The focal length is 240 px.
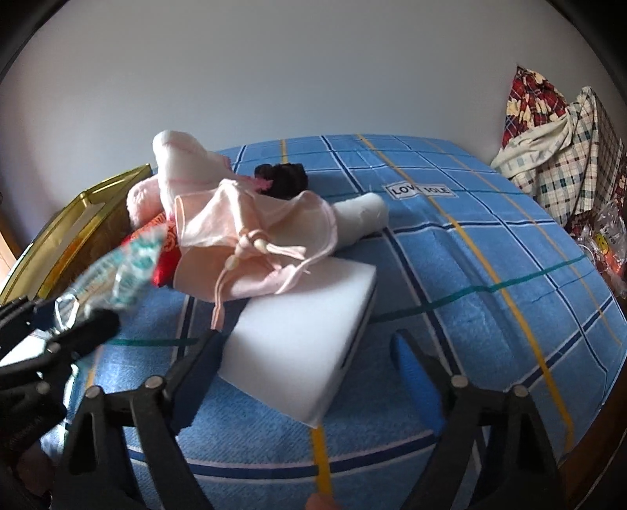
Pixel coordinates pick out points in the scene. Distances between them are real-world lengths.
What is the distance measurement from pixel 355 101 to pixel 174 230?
483 mm

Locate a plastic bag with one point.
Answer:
(606,235)

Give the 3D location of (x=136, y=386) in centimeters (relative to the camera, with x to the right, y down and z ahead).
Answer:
(-11.3, 7.9, 11.9)

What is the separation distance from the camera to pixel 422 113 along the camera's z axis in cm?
47.2

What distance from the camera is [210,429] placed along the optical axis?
103mm

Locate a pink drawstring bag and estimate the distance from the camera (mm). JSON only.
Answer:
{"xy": [255, 228], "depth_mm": 152}

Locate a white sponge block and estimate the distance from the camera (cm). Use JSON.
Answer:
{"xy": [314, 306], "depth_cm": 12.9}

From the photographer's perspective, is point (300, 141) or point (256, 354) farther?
point (300, 141)

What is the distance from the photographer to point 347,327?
11.8cm

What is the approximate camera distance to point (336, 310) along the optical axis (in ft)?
0.412

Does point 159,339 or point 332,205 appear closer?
point 159,339

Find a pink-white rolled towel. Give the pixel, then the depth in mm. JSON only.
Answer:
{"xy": [176, 157], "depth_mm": 193}

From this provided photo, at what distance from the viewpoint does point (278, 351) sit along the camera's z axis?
11.2 cm

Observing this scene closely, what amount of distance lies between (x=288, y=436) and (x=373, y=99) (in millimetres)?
603

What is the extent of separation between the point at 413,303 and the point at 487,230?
162 millimetres

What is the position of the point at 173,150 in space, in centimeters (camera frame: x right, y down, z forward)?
(-12.8, -11.3, 19.1)

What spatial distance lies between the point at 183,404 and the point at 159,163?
0.213 m

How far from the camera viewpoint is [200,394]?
0.080 m

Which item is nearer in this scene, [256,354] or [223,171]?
[256,354]

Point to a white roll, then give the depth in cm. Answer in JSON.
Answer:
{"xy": [363, 218], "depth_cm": 19.8}

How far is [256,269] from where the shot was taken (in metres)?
0.145

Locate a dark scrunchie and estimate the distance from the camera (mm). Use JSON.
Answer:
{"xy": [284, 179], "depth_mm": 268}

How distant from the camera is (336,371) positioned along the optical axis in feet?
0.346
